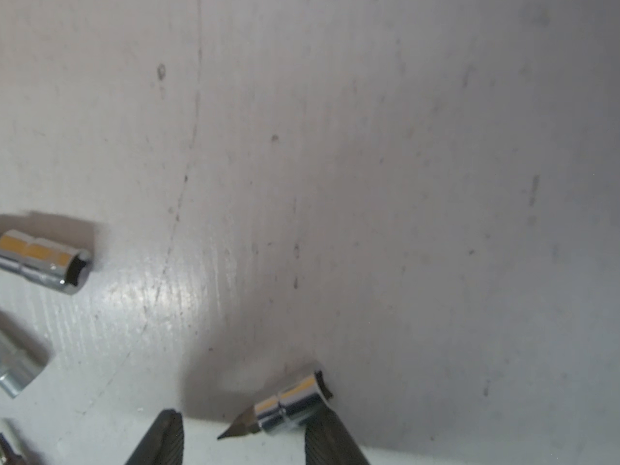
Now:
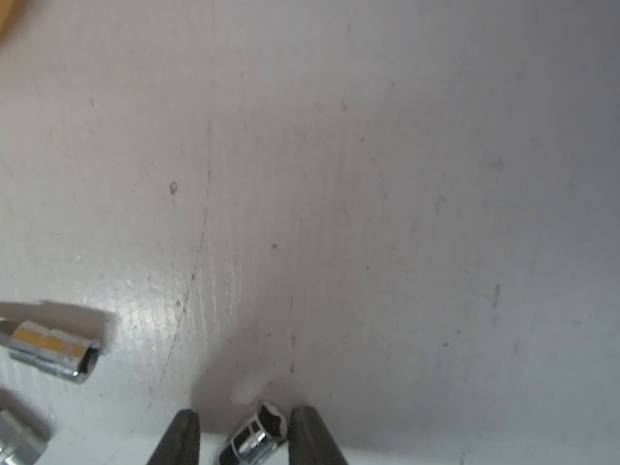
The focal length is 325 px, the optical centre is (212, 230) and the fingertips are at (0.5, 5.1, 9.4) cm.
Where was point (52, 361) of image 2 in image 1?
[38, 269]
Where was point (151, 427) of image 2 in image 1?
[147, 349]
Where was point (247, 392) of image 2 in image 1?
[247, 311]
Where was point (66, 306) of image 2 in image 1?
[54, 217]
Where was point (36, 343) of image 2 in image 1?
[21, 251]
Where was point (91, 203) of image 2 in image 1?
[74, 96]
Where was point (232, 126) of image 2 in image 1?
out of view
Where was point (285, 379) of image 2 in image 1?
[288, 297]
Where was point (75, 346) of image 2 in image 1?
[60, 254]
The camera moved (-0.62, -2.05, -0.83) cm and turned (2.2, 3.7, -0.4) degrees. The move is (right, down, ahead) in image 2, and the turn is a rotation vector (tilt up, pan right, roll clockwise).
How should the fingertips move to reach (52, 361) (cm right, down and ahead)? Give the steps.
In image 1: (38, 269)
Lens distortion: small
With the camera's turn undone = (38, 269) rotated by (-2.2, -3.7, 0.4) degrees = (9, 282)
Shift in y = 282 − 361 = -79 px
Pixels from centre = 282 − 230 = 52 px
Depth = (focal length × move down − pixels from centre × move ahead) / shift = (325 × (-2.05) − 52 × (-0.83)) / (-79) = (-666.25 − (-43.16)) / (-79) = -623.09 / (-79) = 7.9 cm
Right of the camera ≈ -3.9 cm
Down from the camera ≈ 3.0 cm
Offset = (right, down, depth) − fingertips = (-3.9, 3.0, 7.9) − (0.5, 5.1, 9.4) = (-4.4, -2.1, -1.5) cm
If I closed now, would that point be between the fingertips? no
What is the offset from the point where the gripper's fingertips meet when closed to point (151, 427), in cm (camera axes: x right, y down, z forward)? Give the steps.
In image 1: (147, 349)
Lens distortion: small, but non-square pixels can throw off triangulation
Estimated depth ≈ 10.0 cm
Right of the camera ≈ -1.9 cm
Down from the camera ≈ 5.7 cm
Offset = (right, down, depth) − fingertips = (-1.9, 5.7, 10.0) − (0.5, 5.1, 9.4) = (-2.4, 0.6, 0.6) cm
If I closed now, would that point be between the fingertips? maybe
